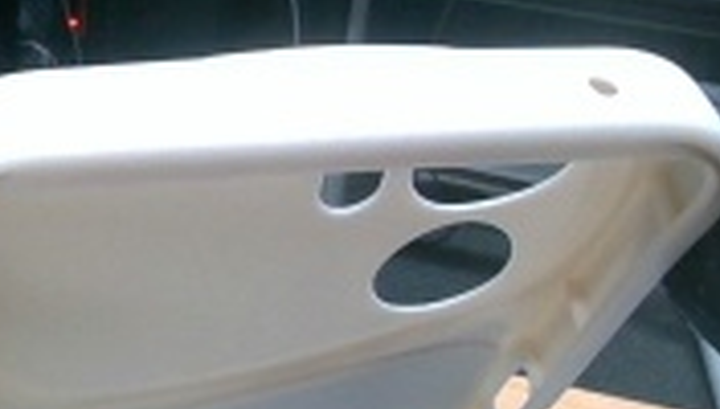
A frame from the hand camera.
> Along the viewing direction, how far away is the cream phone case at 284,296? Reply in plain English.
Depth: 92 mm.
> Along the viewing direction, how far away is the spot at pixel 374,402? Reply in plain English.
Depth: 107 mm.
> Along the viewing direction, how far away is the spot at pixel 419,357? Reply in plain English.
Depth: 105 mm.
> Along the viewing direction, how far away is the spot at pixel 542,353? Reply in plain English.
Depth: 109 mm.
> Along the viewing direction, how far away is the spot at pixel 595,34? Reply in plain English.
Depth: 1647 mm.
